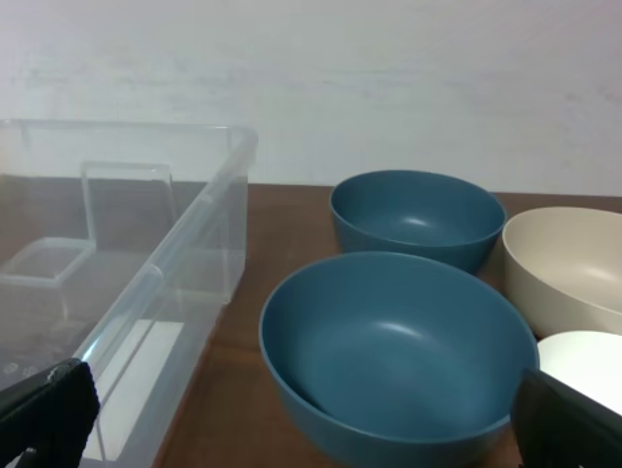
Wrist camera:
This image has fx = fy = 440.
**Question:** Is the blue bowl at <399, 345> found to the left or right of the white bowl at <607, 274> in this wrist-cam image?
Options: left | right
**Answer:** left

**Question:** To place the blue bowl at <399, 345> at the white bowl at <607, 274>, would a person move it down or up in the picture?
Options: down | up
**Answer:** up

